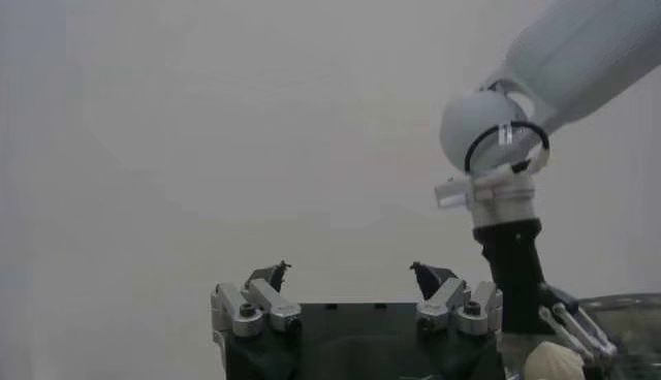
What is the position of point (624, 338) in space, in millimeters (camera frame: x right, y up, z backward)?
(378, -189, -436)

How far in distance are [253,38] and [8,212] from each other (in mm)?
537

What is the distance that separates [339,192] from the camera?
63.1 cm

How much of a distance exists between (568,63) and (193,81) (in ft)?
1.87

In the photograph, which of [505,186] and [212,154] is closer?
[505,186]

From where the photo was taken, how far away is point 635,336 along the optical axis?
0.43 m

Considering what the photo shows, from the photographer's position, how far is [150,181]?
61.7 centimetres

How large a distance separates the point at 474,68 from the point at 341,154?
300 mm

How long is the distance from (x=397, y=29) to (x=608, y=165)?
0.52 metres

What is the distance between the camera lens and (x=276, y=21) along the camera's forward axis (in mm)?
618

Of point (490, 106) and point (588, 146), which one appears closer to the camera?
point (490, 106)

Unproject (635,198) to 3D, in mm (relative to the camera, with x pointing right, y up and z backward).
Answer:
(621, -15, -688)

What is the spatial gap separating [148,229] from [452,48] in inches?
25.92

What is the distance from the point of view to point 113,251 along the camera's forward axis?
0.61m

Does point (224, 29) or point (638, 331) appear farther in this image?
point (224, 29)

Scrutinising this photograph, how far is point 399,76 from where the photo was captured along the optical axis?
636mm

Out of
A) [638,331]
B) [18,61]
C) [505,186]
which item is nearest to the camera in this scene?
[505,186]

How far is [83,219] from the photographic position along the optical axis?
610 millimetres

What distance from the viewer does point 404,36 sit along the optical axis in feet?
2.08

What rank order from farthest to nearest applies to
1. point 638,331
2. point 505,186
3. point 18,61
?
point 18,61
point 638,331
point 505,186

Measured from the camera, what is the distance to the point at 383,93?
63.6 cm

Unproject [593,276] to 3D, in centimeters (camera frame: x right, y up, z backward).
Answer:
(50.9, -16.5, -65.6)

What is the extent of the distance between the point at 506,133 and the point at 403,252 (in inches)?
14.97
